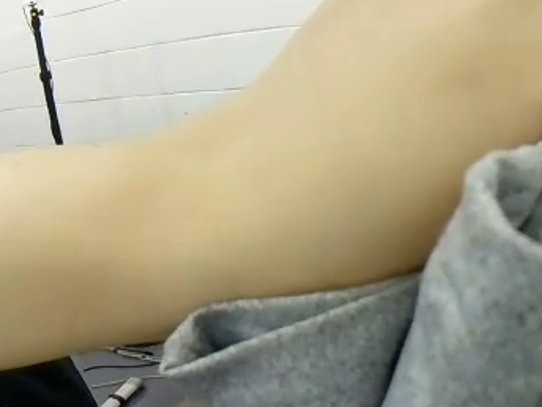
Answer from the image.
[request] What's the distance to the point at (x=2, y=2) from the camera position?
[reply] The point at (x=2, y=2) is at a depth of 7.7 ft.
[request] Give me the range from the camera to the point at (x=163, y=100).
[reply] The point at (x=163, y=100) sits 6.9 ft from the camera.
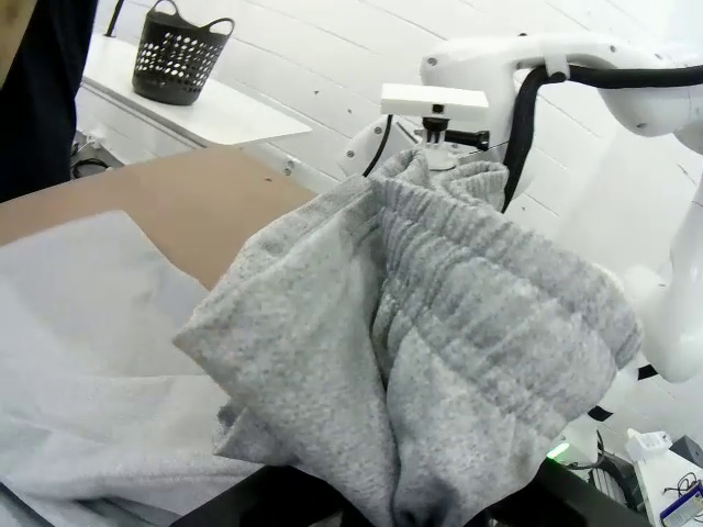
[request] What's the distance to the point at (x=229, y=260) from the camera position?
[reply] The point at (x=229, y=260) is at a depth of 1.5 ft.
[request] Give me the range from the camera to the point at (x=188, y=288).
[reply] The point at (x=188, y=288) sits 1.2 ft from the camera.
